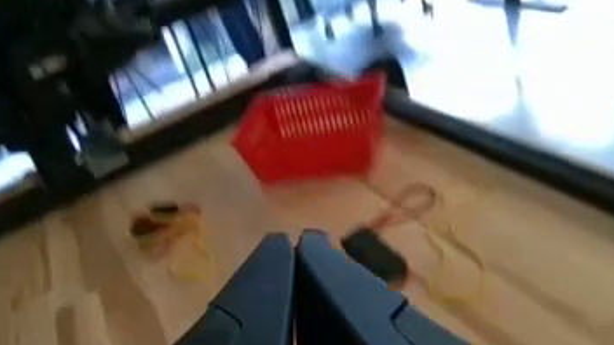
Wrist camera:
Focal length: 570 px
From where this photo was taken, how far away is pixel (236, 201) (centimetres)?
Somewhere near 59.0 cm.

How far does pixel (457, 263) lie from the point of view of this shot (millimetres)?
427 mm.

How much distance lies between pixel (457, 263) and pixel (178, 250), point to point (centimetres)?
roughly 26.0 cm

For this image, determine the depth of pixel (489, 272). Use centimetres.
Around 41.2 cm.

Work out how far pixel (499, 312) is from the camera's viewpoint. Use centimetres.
Somewhere near 37.9 cm.

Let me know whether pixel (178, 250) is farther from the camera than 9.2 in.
Yes.

